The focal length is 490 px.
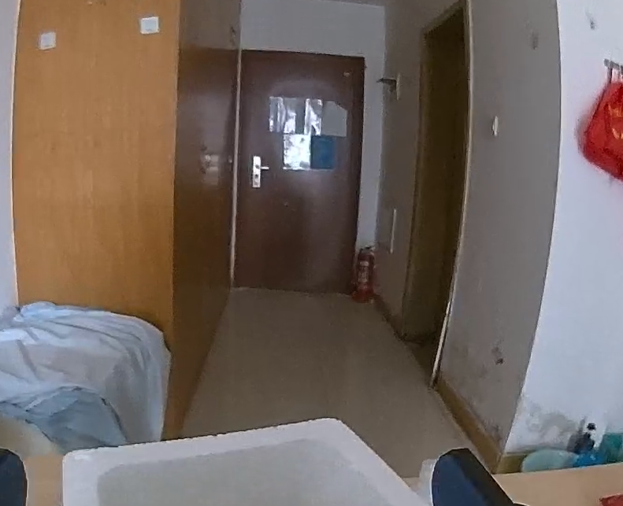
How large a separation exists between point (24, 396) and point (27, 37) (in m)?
1.198

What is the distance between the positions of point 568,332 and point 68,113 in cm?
188.2

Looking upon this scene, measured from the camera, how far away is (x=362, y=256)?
4017 mm

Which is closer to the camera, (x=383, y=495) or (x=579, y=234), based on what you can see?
(x=383, y=495)

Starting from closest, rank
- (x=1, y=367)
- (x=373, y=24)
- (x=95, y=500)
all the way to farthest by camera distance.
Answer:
(x=95, y=500)
(x=1, y=367)
(x=373, y=24)

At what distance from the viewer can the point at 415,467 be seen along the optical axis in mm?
1730

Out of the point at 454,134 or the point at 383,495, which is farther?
the point at 454,134

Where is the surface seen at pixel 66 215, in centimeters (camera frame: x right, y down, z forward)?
(-80.9, -14.3, 147.4)

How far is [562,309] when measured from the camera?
1.559 metres

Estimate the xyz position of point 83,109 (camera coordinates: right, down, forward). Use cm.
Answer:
(-72.4, -49.1, 141.6)

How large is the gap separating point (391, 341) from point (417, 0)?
2.310m

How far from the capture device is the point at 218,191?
2.695 m

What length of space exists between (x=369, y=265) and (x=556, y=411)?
2.464 m

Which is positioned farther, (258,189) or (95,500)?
(258,189)

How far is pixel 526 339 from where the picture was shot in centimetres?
162.5

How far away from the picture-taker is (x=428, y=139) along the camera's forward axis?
2.855 meters

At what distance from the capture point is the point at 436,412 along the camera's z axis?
7.214 ft

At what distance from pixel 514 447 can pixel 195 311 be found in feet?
4.760

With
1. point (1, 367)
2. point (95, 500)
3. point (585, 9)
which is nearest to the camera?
point (95, 500)

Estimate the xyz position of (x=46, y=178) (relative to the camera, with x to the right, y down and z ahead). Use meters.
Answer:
(-0.872, -0.274, 1.443)

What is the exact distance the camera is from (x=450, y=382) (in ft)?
7.489

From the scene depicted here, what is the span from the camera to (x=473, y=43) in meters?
2.121

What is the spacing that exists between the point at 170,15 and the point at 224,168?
1.610 m
